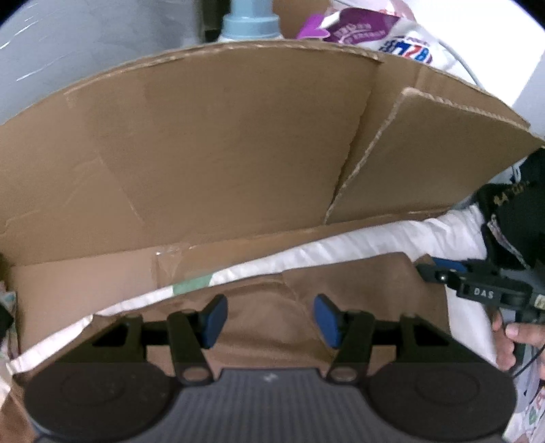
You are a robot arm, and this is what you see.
Prompt: Report the depth value at point column 347, row 201. A rough figure will do. Reply in plain English.
Response: 0.26 m, roughly.

Prompt: How much more remote from the camera is point column 451, row 317 than point column 343, row 350? A rough figure will do. Reply in plain English.
Response: I'd say 0.16 m.

Prompt: Which object has the greater depth, point column 406, row 338 or point column 106, row 253? Reply in plain English.
Response: Point column 106, row 253, it's more distant.

Prompt: What distance is point column 101, row 240 from the camera at? A rough figure will do. Reply in plain English.
Response: The depth is 0.24 m.

Prompt: i need the depth for point column 442, row 91
A rough figure will do. Reply in plain English.
Response: That's 0.14 m.

Prompt: What's the 3D distance point column 347, row 201 to point column 451, row 317? A rough figure will do. Reply in plain English.
Response: I'd say 0.19 m.

